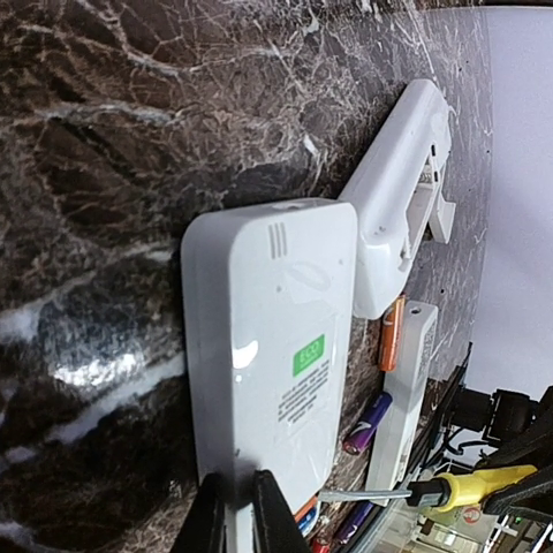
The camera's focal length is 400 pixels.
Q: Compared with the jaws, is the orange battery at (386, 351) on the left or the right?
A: Right, as far as I can tell.
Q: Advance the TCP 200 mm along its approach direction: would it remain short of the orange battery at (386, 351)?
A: No.
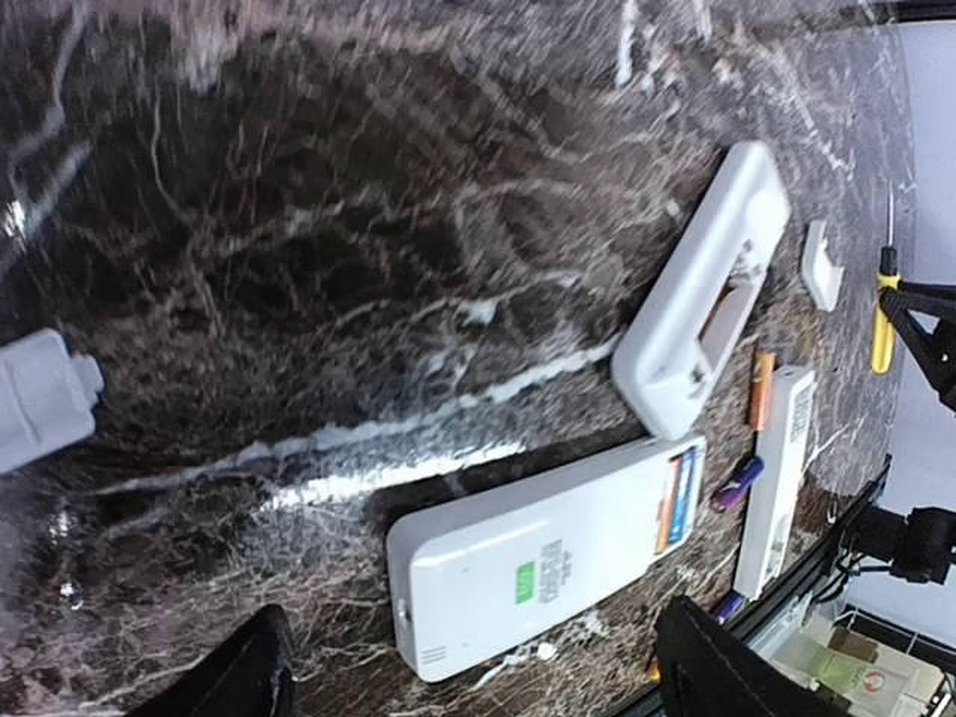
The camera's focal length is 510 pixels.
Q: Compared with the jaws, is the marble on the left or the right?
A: Left, as far as I can tell.
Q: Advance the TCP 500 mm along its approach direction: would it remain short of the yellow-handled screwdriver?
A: No.
